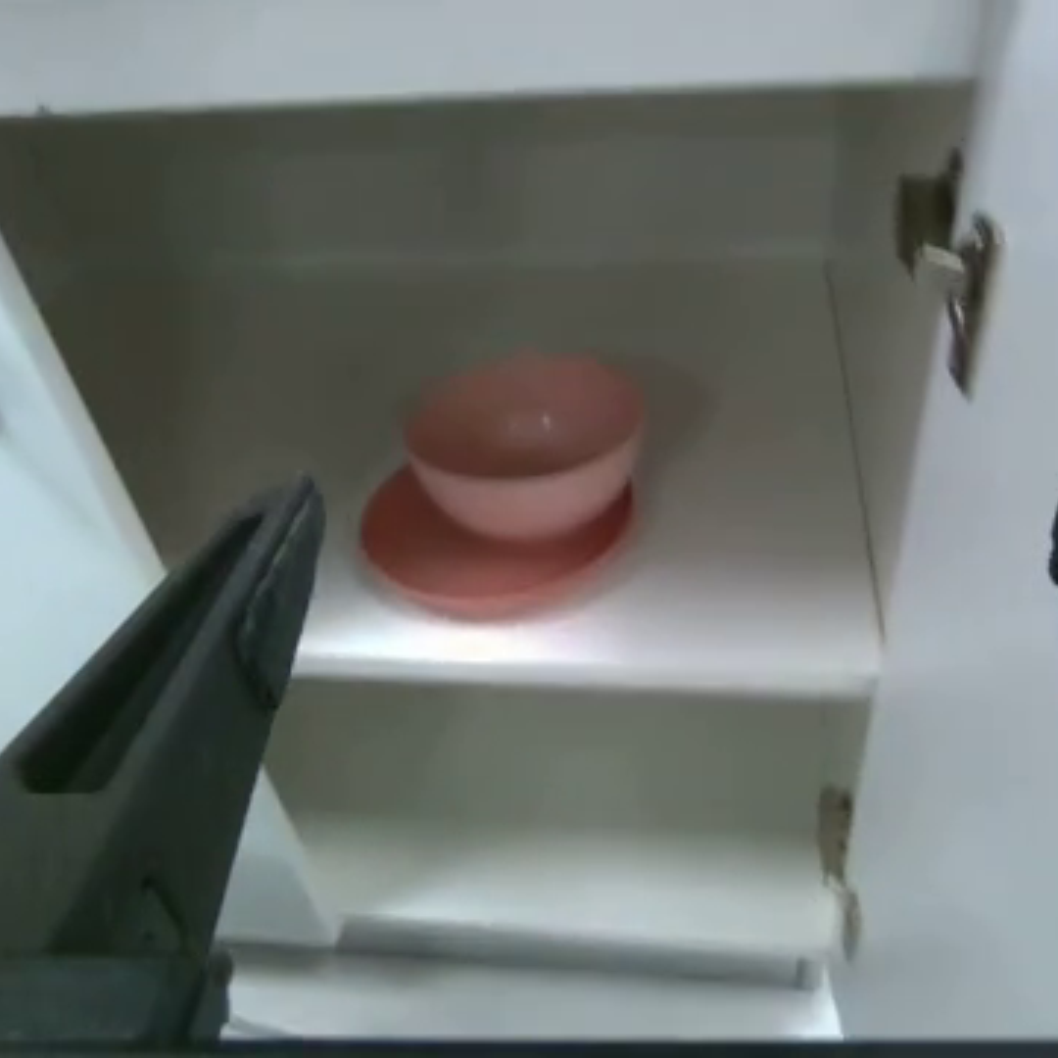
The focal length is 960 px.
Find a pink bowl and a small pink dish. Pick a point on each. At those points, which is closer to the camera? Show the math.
Pink bowl: at (524, 436), depth ≈ 59.5 cm
Small pink dish: at (477, 577), depth ≈ 52.0 cm
Comparison: 52.0 < 59.5
Closer: small pink dish
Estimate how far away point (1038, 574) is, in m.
0.27
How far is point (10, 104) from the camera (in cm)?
31.2
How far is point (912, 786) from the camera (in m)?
0.42
